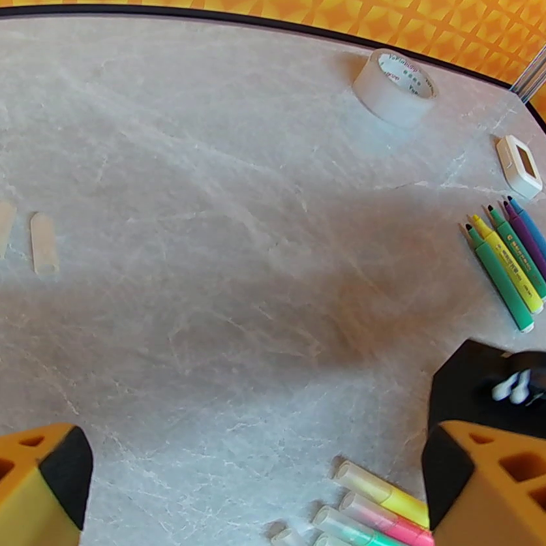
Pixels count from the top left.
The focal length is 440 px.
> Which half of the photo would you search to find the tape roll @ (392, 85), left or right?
right
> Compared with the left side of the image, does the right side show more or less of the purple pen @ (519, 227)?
more
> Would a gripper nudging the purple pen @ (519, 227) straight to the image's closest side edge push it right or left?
right
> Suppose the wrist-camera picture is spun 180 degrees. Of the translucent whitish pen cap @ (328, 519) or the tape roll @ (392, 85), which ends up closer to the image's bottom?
the tape roll
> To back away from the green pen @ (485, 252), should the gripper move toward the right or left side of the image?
left
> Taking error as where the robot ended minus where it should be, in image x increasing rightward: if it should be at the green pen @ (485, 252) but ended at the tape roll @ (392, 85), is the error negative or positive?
negative
